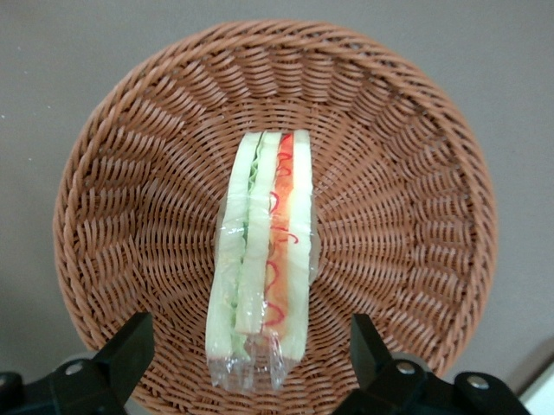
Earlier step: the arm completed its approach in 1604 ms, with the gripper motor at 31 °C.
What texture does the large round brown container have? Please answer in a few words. Woven wicker texture
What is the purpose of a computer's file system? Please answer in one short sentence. A file system organises how data is stored and retrieved on a storage device.
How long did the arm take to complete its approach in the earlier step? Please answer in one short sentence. The arm took 1604 ms to complete its approach.
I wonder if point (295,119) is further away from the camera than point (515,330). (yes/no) No
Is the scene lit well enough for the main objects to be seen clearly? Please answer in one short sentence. Yes, the scene is evenly lit and the main objects are clearly visible.
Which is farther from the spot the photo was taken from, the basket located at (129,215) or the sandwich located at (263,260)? The basket
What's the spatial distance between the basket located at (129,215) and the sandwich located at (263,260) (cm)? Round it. 14 centimetres
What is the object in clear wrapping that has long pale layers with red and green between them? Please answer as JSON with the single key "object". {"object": "sandwich"}
